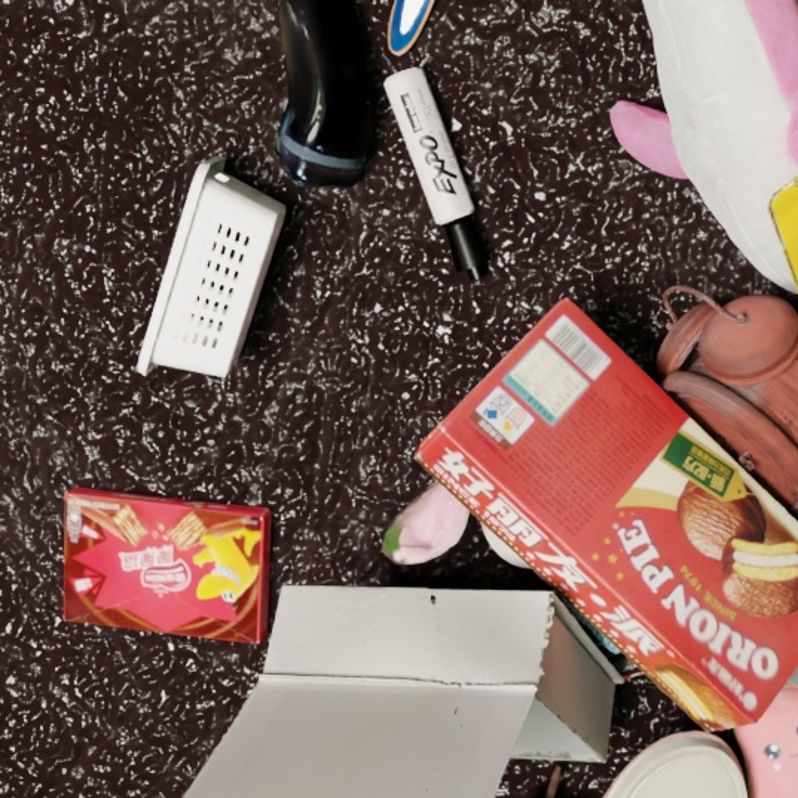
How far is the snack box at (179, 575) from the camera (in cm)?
89.6
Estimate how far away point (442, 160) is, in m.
0.801
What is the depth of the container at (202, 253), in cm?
81.7
